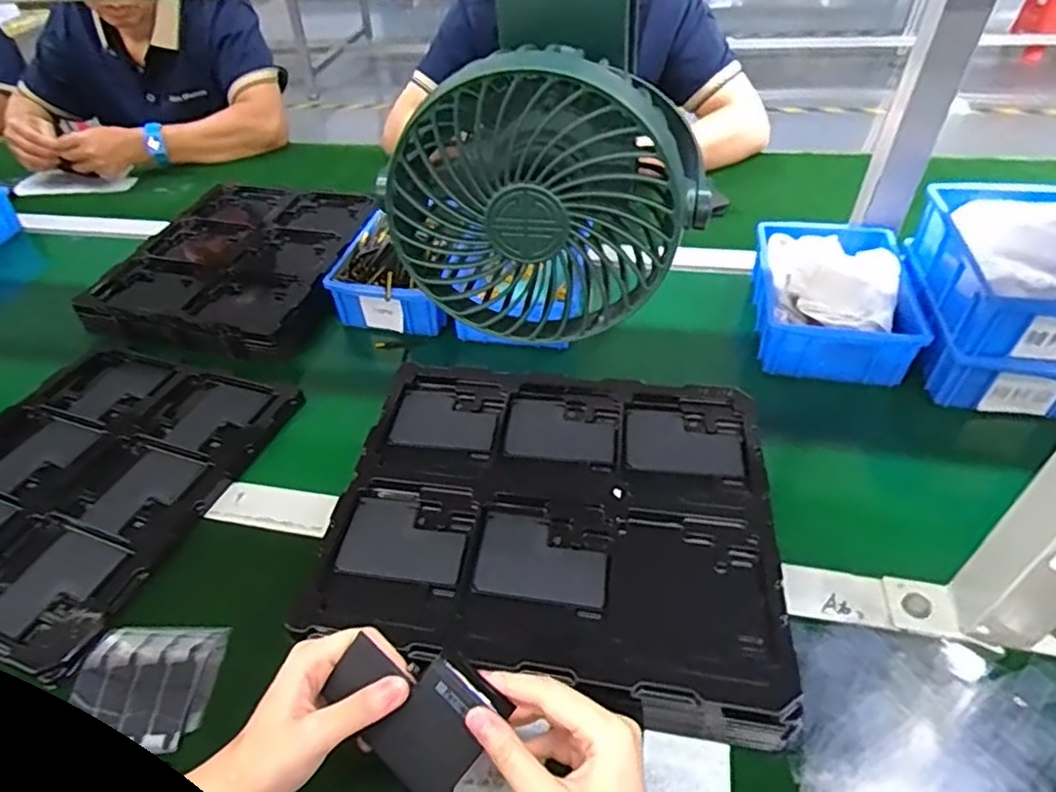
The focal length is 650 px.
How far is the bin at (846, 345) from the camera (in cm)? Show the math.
Endpoints: (755, 330), (931, 330)
Actual size ≈ 18.2 cm
Apparent size = 931 − 755 = 176 px
Depth = focal length × actual size / apparent size = 650 × 18.2 / 176 = 67.2 cm
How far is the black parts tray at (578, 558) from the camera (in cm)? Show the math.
Endpoints: (288, 620), (790, 623)
Actual size ≈ 39.6 cm
Apparent size = √((790 − 288)² + (623 − 620)²) = 502 px
Depth = focal length × actual size / apparent size = 650 × 39.6 / 502 = 51.3 cm
